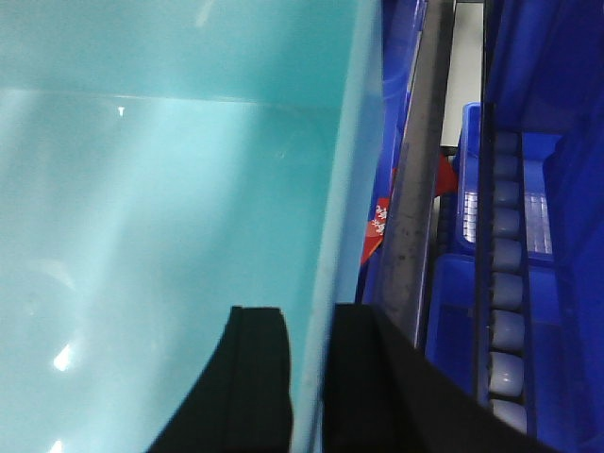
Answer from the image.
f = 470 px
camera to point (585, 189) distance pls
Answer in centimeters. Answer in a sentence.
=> Point (585, 189) is at a depth of 36.6 cm.
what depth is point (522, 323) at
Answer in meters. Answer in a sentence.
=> From the viewpoint of this photo, point (522, 323) is 0.365 m away.
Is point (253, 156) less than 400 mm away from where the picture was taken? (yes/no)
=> Yes.
